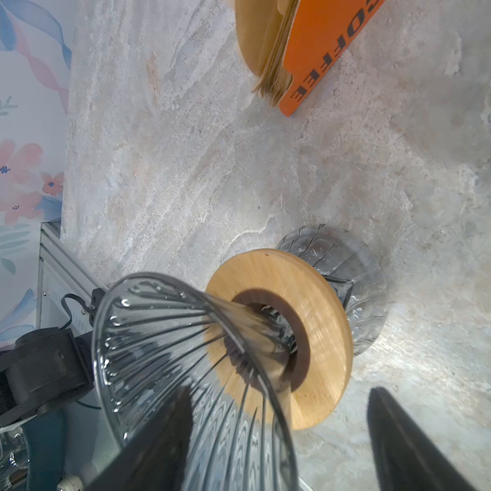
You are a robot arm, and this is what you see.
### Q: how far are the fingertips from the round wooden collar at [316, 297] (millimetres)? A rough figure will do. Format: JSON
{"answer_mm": 55}

